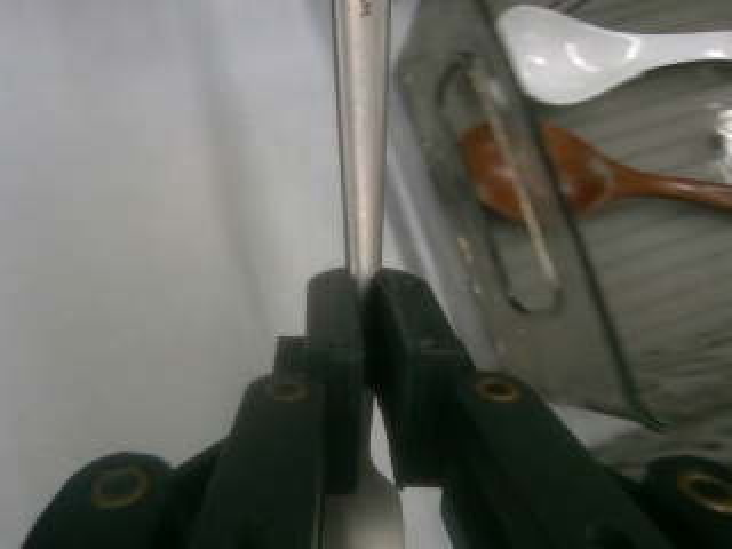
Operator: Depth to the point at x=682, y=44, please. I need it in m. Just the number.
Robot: 0.222
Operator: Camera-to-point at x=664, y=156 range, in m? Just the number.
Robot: 0.229
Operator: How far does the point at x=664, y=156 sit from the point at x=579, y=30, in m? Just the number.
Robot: 0.066
